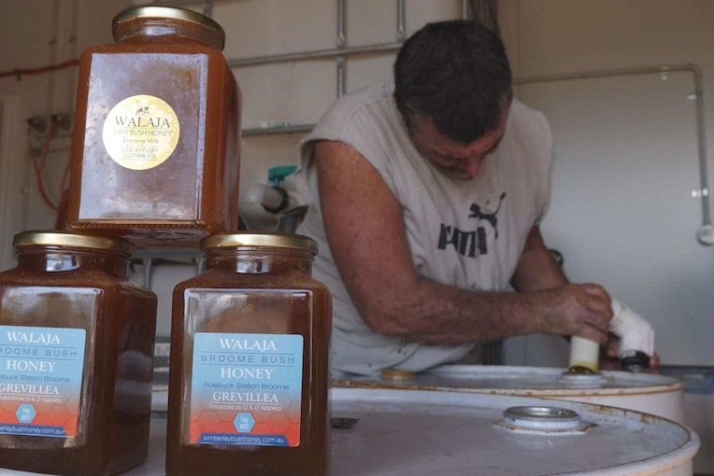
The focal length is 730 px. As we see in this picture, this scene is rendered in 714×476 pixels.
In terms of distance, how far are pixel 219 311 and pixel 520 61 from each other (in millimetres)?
2196

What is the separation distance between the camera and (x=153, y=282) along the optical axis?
2.09 metres

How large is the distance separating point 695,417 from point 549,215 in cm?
72

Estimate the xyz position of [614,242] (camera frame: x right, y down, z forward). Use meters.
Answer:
(0.79, 0.01, 2.26)

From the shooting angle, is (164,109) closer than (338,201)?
Yes

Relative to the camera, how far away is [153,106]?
0.45 metres

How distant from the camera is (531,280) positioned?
160 centimetres

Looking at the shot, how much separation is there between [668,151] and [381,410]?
1811 mm

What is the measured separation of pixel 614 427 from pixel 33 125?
277 cm

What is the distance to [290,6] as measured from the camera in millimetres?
1942

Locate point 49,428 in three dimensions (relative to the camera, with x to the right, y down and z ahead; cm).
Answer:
(-17, 10, 40)

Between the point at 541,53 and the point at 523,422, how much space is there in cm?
200

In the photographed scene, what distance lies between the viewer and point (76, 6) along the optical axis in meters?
2.94

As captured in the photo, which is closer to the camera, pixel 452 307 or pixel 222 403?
pixel 222 403

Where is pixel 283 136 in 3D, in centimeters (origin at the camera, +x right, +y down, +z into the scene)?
(-19, -26, 190)

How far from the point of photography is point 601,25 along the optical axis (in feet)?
7.69

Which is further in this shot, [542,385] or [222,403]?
[542,385]

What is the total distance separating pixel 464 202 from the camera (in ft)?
4.51

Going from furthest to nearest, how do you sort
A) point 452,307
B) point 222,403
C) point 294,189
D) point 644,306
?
point 644,306
point 294,189
point 452,307
point 222,403

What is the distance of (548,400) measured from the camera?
2.43ft

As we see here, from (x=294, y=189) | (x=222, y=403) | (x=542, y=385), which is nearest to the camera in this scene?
(x=222, y=403)

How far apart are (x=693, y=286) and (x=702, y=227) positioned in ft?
0.58

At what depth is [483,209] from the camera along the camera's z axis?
140cm
